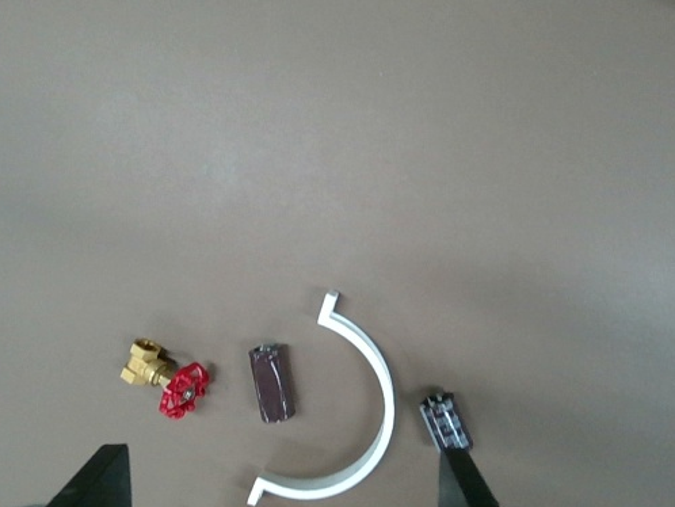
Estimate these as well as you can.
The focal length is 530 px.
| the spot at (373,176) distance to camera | 44.0 centimeters. |
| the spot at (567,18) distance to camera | 41.8 centimeters. |
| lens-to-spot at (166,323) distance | 46.5 centimeters. |
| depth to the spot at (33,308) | 47.7 centimeters. |
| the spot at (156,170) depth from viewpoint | 45.8 centimeters. |
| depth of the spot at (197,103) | 45.1 centimeters. |
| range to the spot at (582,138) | 42.2 centimeters. |
